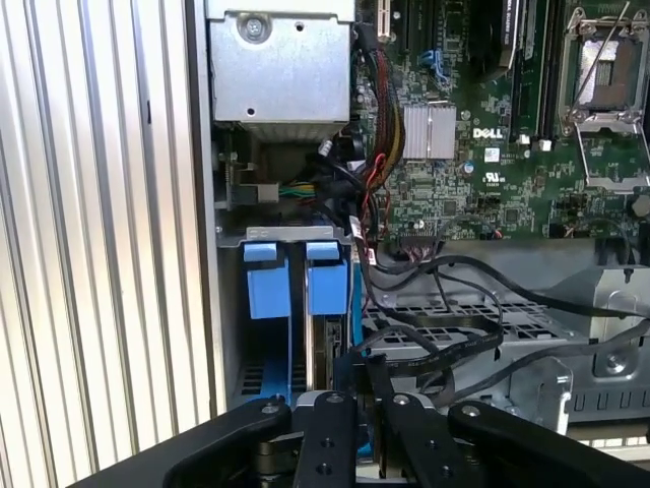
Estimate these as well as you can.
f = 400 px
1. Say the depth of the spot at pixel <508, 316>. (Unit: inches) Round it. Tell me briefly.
Estimated at 13 inches.
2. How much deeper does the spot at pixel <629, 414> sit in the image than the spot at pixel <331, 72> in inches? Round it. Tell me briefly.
Roughly 5 inches.
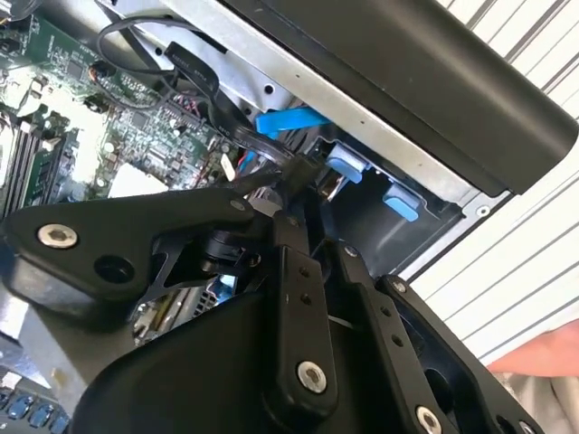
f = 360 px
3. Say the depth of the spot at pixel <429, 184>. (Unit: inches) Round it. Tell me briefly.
Estimated at 6 inches.
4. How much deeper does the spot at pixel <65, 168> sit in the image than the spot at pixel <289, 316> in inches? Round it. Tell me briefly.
Roughly 10 inches.
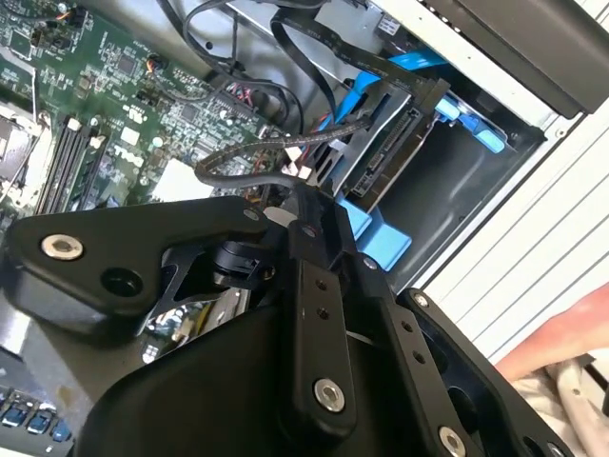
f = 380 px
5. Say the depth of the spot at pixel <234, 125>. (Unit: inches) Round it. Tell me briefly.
Estimated at 13 inches.
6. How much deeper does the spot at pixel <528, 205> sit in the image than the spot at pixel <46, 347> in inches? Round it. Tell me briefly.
Roughly 12 inches.
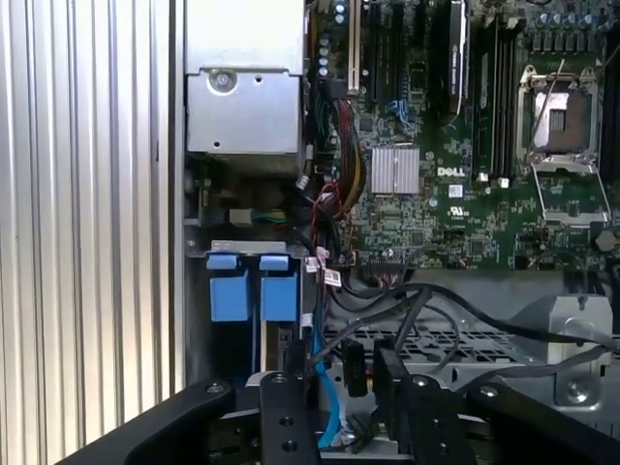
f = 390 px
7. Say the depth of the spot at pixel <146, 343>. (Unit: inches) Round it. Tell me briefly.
Estimated at 15 inches.
